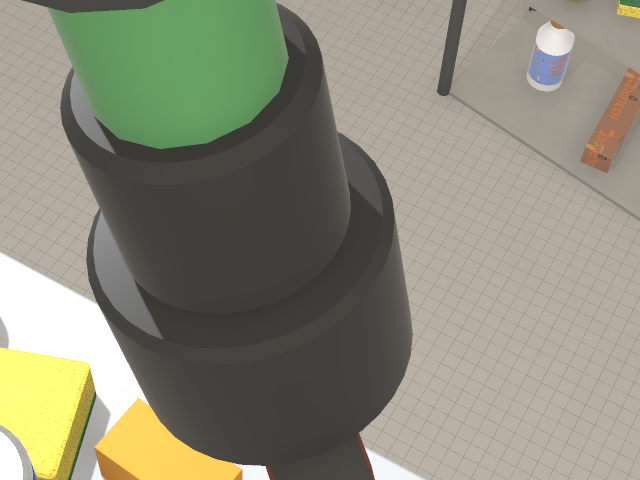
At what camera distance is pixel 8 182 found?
1.890m

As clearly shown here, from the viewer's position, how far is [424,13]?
83.71 inches

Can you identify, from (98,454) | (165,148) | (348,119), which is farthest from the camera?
(348,119)

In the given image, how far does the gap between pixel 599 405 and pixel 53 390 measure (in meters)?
1.162

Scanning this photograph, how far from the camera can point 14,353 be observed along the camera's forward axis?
70.2 centimetres

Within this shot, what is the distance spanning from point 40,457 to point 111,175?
1.503ft

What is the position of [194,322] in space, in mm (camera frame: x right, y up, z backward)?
(-28, -18, -276)

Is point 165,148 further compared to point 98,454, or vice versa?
point 98,454

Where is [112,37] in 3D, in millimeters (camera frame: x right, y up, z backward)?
(-36, 35, -217)

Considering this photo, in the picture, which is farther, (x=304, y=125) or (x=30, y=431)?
(x=30, y=431)

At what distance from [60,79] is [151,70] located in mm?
1844

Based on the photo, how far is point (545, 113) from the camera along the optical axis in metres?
1.999

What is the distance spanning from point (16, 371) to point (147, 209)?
47.6cm

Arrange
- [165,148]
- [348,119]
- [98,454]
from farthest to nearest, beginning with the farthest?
[348,119] → [98,454] → [165,148]

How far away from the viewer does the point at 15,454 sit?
589mm

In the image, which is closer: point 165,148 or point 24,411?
point 165,148

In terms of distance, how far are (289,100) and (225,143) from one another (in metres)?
0.016

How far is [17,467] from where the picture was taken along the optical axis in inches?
23.06

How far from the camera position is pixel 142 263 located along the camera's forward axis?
0.876 ft

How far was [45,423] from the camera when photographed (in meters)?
0.678

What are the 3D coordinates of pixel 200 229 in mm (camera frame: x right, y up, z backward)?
(-24, 2, -249)

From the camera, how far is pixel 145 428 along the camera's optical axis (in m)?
0.678

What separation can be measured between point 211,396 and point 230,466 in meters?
0.394
